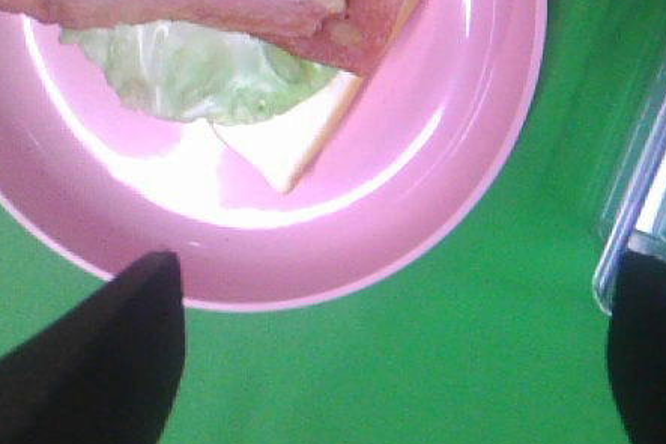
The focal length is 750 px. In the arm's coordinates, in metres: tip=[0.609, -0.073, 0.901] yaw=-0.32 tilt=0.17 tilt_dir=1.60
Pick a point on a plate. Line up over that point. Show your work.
Plate: pixel (112, 184)
Spot straight below the gripper: (412, 117)
Gap right in the image ≈ -0.108 m
Gap up in the image ≈ -0.026 m
Image right, in the arm's axes = (cos(yaw), sin(yaw)) = (cos(-0.32), sin(-0.32)) = (0.949, -0.315)
Image up, in the arm's axes = (-sin(yaw), cos(yaw)) = (0.315, 0.949)
Move = gap right × image right + gap up × image up = -0.108 × (0.949, -0.315) + (-0.026) × (0.315, 0.949) = (-0.111, 0.009) m
Target = tip + move = (0.609, -0.073) + (-0.111, 0.009) = (0.498, -0.064) m
Length of the move = √((-0.111)² + 0.009²) = 0.111 m
Lined up before the move (within 0.02 m)? 0.111 ≥ 0.02, so no
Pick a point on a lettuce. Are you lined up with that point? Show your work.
Lettuce: pixel (175, 71)
Spot straight below the gripper: (412, 117)
Gap right in the image ≈ -0.077 m
Gap up in the image ≈ 0.018 m
Image right, in the arm's axes = (cos(yaw), sin(yaw)) = (cos(-0.32), sin(-0.32)) = (0.949, -0.315)
Image up, in the arm's axes = (-sin(yaw), cos(yaw)) = (0.315, 0.949)
Move = gap right × image right + gap up × image up = -0.077 × (0.949, -0.315) + 0.018 × (0.315, 0.949) = (-0.067, 0.041) m
Target = tip + move = (0.609, -0.073) + (-0.067, 0.041) = (0.542, -0.032) m
Length of the move = √((-0.067)² + 0.041²) = 0.079 m
Lined up (within 0.02 m)? 0.079 ≥ 0.02, so no
